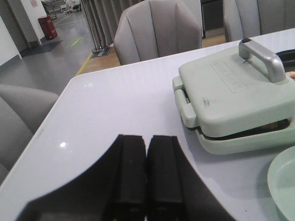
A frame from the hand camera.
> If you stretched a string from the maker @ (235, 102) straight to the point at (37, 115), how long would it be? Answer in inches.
About 24.9in, straight-line.
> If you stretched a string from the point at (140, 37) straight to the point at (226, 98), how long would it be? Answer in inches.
About 40.2in, straight-line.
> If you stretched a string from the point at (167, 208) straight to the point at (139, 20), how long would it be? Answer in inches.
About 52.0in, straight-line.
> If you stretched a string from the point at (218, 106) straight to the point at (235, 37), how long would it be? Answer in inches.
About 39.6in, straight-line.
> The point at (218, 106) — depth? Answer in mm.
Roughly 371mm from the viewpoint.
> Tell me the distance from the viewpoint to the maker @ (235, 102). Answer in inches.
Maybe 14.4in.
